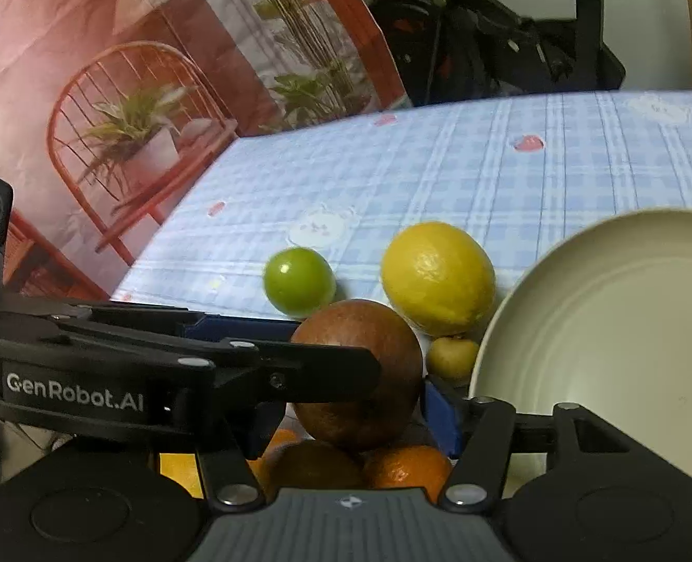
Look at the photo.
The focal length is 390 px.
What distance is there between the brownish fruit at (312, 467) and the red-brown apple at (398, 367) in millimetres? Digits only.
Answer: 44
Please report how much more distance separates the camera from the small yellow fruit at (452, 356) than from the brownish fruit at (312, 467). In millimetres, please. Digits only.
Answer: 54
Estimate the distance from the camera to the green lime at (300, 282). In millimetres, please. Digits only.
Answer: 236
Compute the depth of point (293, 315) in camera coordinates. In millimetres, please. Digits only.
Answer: 246
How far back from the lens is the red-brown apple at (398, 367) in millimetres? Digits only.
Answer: 126
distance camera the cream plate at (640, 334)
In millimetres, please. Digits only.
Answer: 146
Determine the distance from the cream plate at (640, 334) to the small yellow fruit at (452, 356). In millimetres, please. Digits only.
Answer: 95
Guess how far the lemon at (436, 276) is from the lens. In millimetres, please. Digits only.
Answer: 177
